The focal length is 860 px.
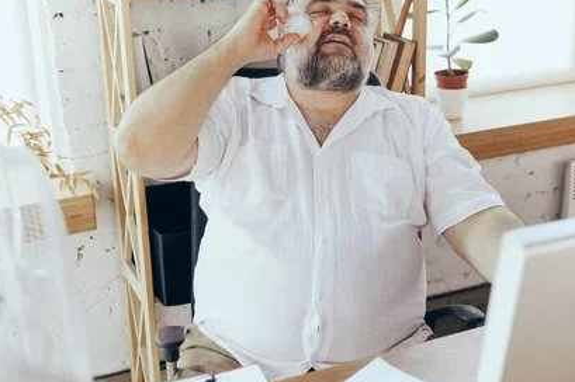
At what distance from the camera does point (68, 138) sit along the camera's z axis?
93.1 inches

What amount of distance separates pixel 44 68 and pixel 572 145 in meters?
1.73

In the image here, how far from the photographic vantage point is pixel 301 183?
1879mm

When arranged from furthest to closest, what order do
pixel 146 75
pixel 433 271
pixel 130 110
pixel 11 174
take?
pixel 433 271 → pixel 146 75 → pixel 130 110 → pixel 11 174

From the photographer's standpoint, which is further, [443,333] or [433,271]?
[433,271]

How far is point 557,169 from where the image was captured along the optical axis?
292 centimetres

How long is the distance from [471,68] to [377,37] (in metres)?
0.62

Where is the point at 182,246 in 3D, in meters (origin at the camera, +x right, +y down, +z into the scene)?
(-0.27, 0.14, 2.20)

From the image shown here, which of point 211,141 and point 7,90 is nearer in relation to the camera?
point 211,141

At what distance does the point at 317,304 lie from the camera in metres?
1.82

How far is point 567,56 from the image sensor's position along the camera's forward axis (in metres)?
3.16

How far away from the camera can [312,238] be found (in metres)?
1.85

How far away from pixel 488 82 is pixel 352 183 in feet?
4.37

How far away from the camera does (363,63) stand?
6.46ft

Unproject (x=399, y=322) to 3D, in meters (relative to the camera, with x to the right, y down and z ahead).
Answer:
(0.25, 0.29, 1.87)

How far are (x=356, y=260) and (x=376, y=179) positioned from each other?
0.64 ft

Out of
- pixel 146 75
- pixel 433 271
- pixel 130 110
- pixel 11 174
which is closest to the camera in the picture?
pixel 11 174

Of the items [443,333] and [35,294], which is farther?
[443,333]

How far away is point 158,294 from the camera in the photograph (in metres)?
2.27

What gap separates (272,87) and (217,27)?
53 centimetres

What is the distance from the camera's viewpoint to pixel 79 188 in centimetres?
233

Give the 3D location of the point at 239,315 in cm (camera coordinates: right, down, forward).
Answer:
(-10, 27, 184)

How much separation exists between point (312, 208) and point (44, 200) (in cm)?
112
